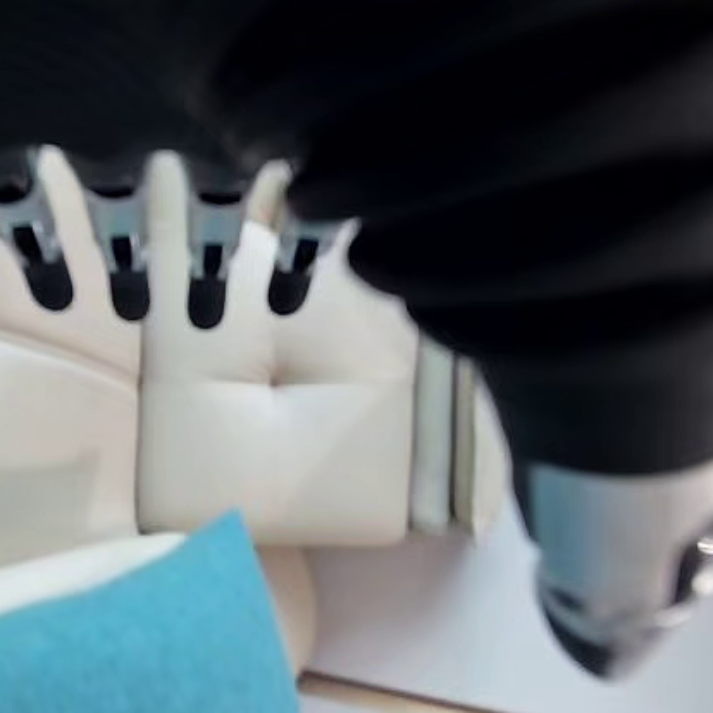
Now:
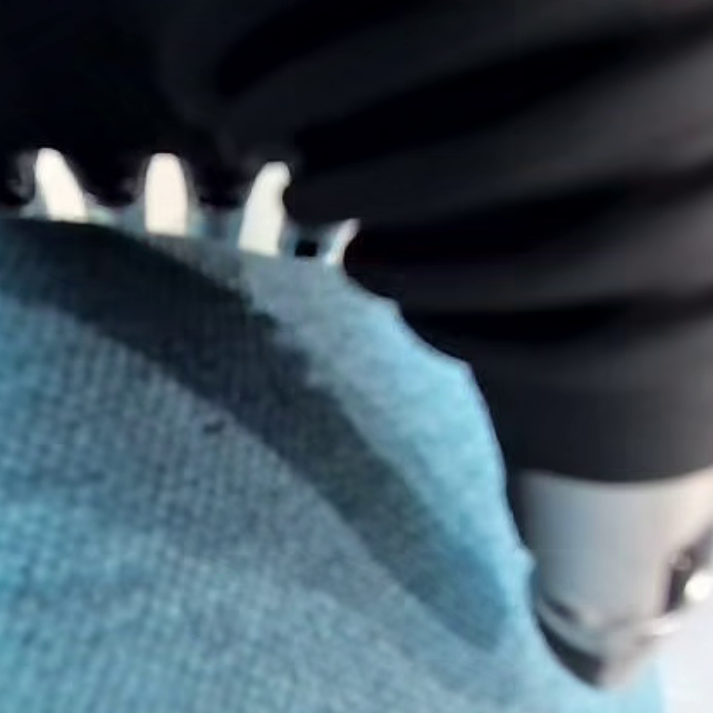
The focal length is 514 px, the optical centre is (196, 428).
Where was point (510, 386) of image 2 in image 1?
on the gripper
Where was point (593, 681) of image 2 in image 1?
on the gripper
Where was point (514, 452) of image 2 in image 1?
on the gripper
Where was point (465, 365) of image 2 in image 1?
on the gripper
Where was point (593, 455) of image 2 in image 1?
on the gripper
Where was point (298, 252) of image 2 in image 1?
on the gripper
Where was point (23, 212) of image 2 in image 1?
on the gripper
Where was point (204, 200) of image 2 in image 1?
on the gripper
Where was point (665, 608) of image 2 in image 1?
on the gripper
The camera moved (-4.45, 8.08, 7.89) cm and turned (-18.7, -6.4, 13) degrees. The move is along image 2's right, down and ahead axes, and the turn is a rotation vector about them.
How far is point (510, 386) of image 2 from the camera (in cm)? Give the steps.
In image 1: it moves with the camera, so can't triangulate
Depth ≈ 6.1 cm
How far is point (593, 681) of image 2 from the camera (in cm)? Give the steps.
In image 1: it moves with the camera, so can't triangulate
Depth ≈ 8.8 cm
